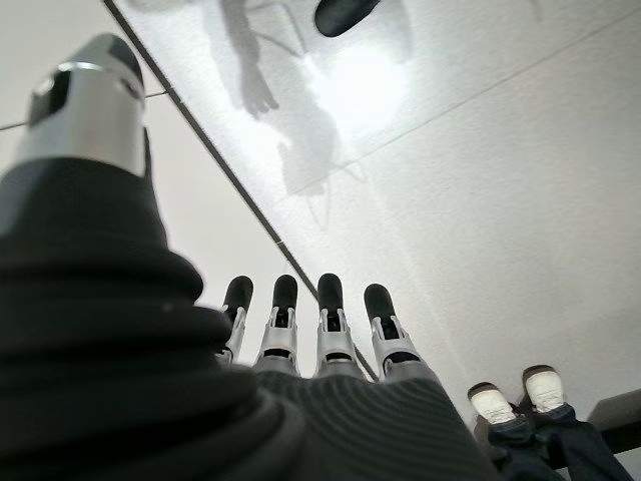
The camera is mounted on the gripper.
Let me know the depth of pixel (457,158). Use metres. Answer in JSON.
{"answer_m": 0.639}
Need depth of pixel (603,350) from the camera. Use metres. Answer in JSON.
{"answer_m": 0.850}
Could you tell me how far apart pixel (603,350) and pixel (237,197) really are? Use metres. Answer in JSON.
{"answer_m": 1.019}
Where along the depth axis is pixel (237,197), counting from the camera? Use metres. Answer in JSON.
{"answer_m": 0.597}
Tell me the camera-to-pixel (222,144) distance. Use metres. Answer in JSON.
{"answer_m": 0.638}
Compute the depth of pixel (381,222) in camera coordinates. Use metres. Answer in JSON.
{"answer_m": 0.712}
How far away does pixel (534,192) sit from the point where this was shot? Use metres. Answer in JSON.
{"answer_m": 0.667}
